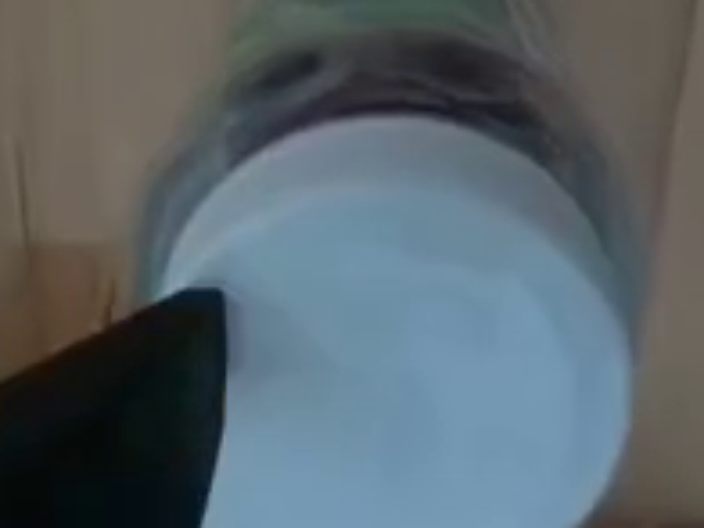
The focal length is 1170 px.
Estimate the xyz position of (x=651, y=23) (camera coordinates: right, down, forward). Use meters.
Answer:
(0.059, -0.047, 0.220)

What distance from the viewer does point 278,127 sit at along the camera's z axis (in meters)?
0.126

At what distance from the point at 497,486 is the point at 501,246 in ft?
0.086

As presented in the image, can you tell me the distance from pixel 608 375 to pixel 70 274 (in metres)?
0.153

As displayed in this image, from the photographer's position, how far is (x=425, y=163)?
0.117 meters

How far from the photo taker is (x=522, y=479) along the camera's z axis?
12.3cm

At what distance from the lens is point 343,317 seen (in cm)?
11.8

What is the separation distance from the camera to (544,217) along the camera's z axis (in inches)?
4.59

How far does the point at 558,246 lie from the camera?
116 mm

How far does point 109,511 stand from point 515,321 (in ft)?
0.154

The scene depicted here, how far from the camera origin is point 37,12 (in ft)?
0.736

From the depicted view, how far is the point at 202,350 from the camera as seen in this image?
0.339ft

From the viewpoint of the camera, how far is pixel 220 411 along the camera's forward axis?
0.110 metres

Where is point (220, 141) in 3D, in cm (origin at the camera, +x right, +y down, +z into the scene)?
(-1.4, -1.4, 13.1)

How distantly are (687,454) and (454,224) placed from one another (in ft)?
0.553

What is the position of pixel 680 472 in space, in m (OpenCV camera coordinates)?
(0.076, 0.048, 0.265)

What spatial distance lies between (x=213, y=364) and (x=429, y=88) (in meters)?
0.040
